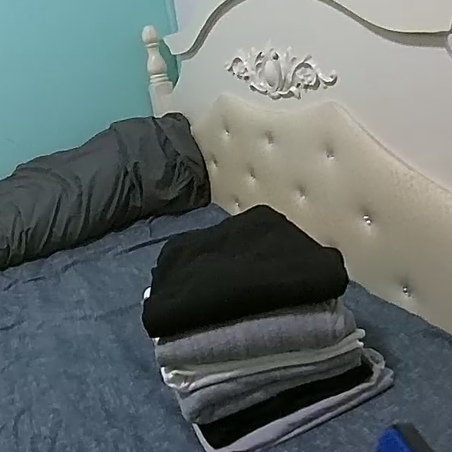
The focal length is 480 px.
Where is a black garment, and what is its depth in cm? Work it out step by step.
Location: (247, 265)
Opposite edges: (151, 284), (321, 246)
Size in the image = sqrt((321 - 151)^2 + (284 - 246)^2) = 174 px
Physical size ≈ 21.2 cm
Distance from the camera = focal length * physical size / size in the image = 480 * 21.2 / 174 = 58.5 cm
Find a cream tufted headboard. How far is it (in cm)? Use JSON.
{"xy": [328, 103], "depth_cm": 75.4}
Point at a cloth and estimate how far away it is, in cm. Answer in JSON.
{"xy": [302, 328], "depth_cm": 52.0}
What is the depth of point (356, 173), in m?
0.749
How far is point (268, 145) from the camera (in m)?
0.970
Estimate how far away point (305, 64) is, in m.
0.772
